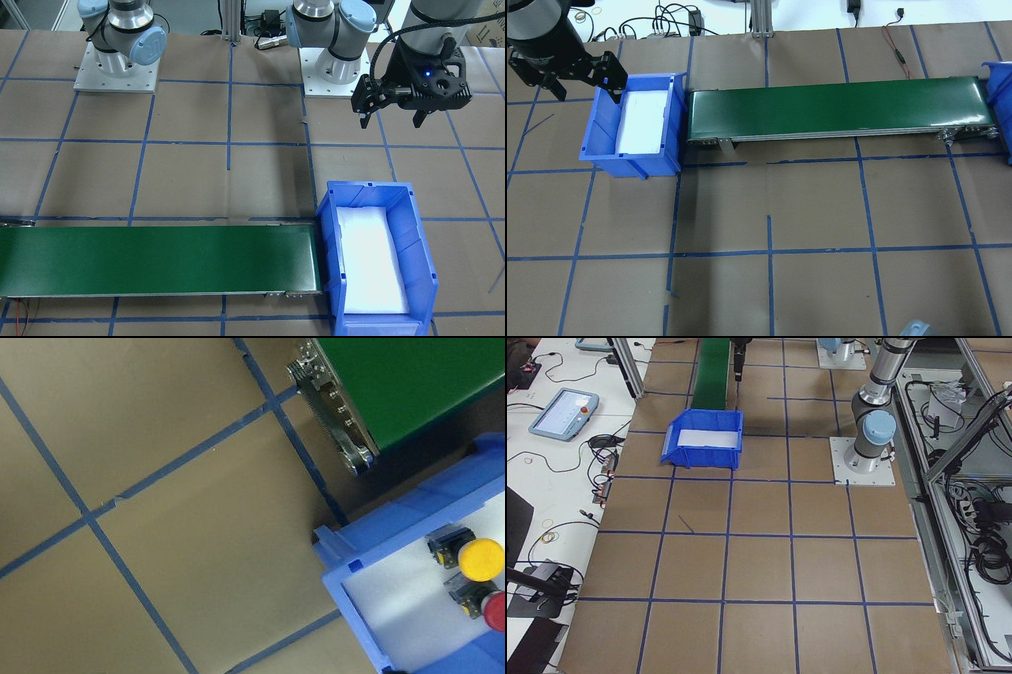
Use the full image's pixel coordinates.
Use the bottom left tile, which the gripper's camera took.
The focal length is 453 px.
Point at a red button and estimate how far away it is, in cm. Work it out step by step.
Position in the image: (500, 610)
Edges: (500, 591), (500, 631)
Size in the image = 631 - 591 = 40 px
True size ≈ 3.6 cm
Depth = focal length · true size / size in the image = 453 · 3.6 / 40 = 40.8 cm
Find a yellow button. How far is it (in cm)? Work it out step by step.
Position in the image: (481, 558)
Edges: (481, 538), (481, 581)
Size in the image = 581 - 538 = 43 px
True size ≈ 3.8 cm
Depth = focal length · true size / size in the image = 453 · 3.8 / 43 = 40.0 cm
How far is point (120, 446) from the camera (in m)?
0.493
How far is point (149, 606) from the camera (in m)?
0.522
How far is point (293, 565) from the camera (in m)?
0.505
